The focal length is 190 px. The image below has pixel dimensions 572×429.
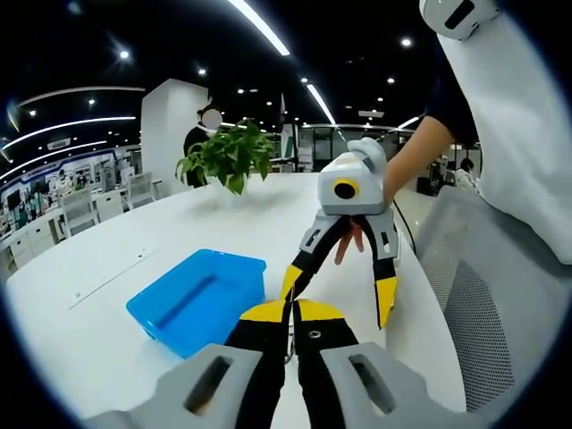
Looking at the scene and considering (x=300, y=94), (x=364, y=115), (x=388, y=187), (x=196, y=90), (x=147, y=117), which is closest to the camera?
(x=388, y=187)

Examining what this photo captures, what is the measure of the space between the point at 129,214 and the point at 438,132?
1.15 meters

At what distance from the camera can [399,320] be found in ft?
0.60

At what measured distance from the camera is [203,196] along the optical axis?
0.94m

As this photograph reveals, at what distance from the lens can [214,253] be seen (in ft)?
0.89

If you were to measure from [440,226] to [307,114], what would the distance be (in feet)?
19.08

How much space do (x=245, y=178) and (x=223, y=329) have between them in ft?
1.85

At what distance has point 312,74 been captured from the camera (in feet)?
10.65

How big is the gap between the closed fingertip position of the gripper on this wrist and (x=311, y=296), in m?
0.15

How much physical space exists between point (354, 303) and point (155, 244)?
0.47 m

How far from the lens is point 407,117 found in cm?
456.3

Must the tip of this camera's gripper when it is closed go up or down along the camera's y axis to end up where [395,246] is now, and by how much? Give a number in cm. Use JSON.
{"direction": "up", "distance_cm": 2.7}

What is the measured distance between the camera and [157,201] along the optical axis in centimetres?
89.3

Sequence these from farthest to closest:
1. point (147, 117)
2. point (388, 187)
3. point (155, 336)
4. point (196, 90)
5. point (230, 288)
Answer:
point (196, 90) > point (147, 117) > point (230, 288) > point (388, 187) > point (155, 336)

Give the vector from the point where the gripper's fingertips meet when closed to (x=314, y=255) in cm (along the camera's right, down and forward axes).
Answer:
(2.4, -1.3, 9.7)

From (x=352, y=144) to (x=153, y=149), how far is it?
359.4 cm

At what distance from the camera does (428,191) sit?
4.25 m

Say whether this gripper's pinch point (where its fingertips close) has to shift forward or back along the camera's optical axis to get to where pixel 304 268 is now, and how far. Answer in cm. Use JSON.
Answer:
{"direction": "forward", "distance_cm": 9.0}

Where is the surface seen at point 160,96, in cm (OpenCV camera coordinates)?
(-230.3, -212.1, 225.1)

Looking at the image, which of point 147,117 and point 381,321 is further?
point 147,117

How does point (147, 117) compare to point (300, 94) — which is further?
point (300, 94)

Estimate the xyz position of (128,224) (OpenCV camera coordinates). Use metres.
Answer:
(-0.629, 0.037, 0.534)

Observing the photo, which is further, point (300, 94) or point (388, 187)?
point (300, 94)

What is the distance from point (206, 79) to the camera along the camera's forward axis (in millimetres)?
2834

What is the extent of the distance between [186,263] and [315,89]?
4.78 meters

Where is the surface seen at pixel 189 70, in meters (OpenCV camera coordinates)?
(-1.836, -2.665, 2.320)

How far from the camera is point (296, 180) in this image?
1331mm
